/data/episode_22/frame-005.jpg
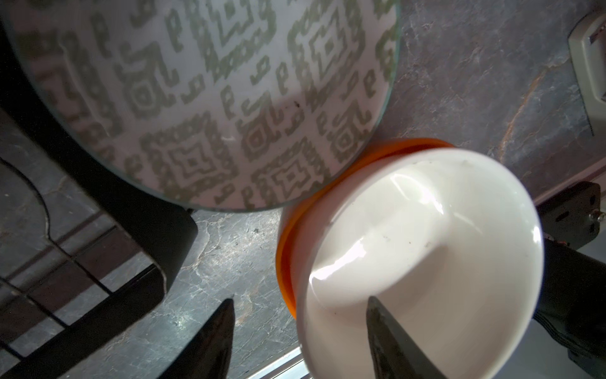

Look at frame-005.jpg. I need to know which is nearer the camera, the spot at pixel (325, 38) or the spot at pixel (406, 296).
the spot at pixel (325, 38)
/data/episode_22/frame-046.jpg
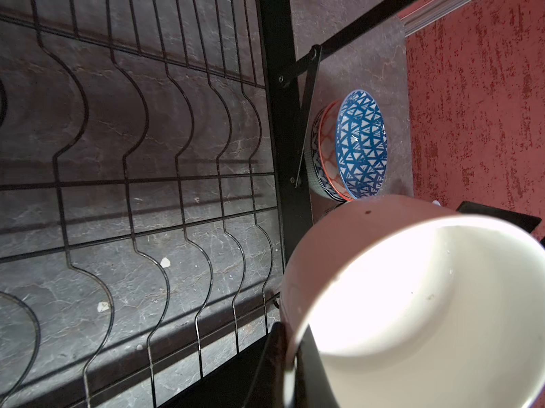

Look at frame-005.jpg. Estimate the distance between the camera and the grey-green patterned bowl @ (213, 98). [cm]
11.0cm
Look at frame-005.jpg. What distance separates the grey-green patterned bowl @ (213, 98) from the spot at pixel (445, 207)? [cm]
14.2cm
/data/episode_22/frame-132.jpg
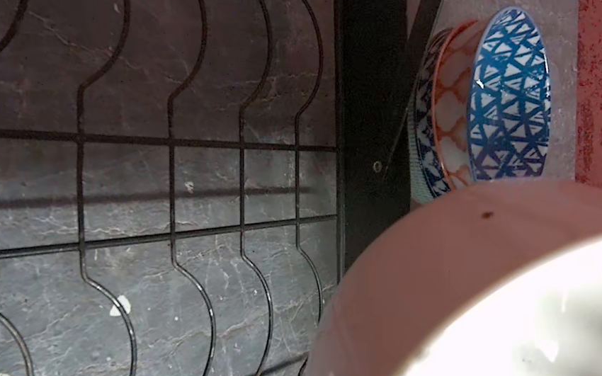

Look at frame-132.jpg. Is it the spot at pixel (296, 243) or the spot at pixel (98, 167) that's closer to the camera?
the spot at pixel (98, 167)
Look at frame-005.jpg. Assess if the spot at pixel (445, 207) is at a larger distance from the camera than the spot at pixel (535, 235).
yes
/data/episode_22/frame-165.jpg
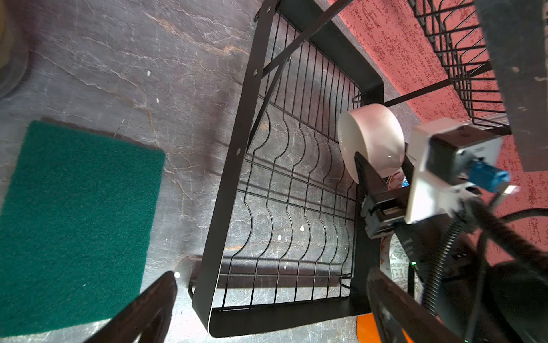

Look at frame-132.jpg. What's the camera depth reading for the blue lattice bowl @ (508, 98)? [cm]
32.2cm
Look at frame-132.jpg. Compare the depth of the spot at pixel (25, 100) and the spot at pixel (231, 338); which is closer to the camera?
the spot at pixel (25, 100)
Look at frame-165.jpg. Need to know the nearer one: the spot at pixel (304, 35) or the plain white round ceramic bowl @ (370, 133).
the spot at pixel (304, 35)
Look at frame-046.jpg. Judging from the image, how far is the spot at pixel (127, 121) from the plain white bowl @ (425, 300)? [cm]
24.4cm
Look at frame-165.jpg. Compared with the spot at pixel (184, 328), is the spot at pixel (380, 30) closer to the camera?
no
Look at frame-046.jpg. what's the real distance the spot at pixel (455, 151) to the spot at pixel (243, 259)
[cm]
61.0cm
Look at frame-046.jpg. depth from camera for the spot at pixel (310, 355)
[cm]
7.4cm
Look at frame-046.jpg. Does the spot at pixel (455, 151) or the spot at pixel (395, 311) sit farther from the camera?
the spot at pixel (455, 151)
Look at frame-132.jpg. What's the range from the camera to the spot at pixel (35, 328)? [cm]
18.9cm
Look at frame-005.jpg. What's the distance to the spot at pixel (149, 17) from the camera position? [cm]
9.0cm
